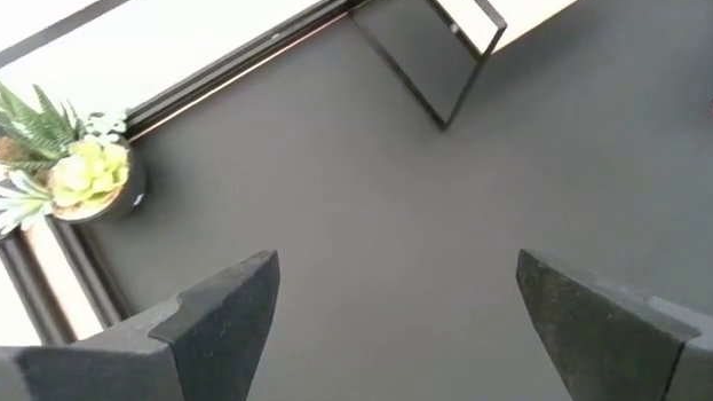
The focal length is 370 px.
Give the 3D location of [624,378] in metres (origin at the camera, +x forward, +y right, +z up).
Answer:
(0.066, 0.049, -0.032)

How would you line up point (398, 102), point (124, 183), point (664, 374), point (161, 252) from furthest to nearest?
point (398, 102)
point (161, 252)
point (124, 183)
point (664, 374)

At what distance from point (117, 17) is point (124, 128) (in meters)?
0.189

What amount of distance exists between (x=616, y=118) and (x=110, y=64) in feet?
2.041

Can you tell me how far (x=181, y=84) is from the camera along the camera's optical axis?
429 millimetres

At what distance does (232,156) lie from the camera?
42.8 centimetres

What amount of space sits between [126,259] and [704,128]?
695 millimetres

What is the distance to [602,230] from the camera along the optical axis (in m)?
0.414

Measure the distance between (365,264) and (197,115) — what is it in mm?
263

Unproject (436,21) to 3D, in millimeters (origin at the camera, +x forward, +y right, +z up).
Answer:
(474, 103, 231)

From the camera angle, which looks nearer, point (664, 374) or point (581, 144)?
point (664, 374)

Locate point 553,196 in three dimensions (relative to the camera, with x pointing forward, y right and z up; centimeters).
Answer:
(42.2, 22.7, 0.5)

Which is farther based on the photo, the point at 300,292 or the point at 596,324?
the point at 300,292

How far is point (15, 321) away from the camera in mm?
368

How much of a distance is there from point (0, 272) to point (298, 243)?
0.982 ft

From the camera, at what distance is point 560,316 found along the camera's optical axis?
0.084 m

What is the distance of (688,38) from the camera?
0.474 metres

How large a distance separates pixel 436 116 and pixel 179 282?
0.342 meters

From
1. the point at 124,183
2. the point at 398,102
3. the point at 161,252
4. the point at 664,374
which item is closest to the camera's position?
the point at 664,374

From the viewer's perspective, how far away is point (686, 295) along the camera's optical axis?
0.399m

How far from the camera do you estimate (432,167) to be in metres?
0.428

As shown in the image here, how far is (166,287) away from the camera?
39.4 centimetres

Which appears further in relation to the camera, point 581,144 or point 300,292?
point 581,144
